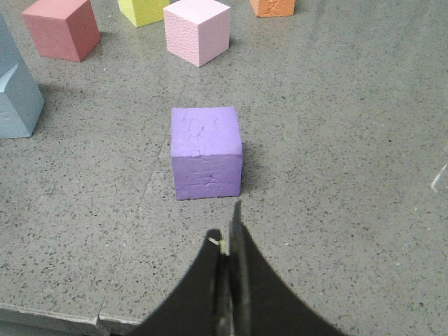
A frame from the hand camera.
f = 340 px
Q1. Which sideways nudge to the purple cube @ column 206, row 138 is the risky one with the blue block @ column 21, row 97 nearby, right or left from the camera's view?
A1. left

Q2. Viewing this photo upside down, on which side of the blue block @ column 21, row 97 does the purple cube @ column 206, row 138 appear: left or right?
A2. left

